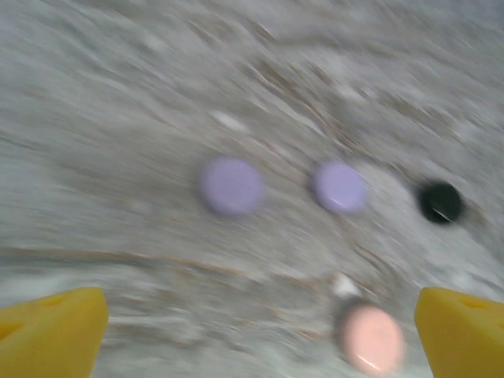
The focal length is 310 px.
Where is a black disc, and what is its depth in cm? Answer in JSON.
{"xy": [440, 201], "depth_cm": 30.8}
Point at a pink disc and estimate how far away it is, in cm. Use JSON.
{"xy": [370, 339], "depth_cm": 23.0}
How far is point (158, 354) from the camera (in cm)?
20.1
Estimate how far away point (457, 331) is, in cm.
7.4
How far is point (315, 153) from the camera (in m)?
0.307
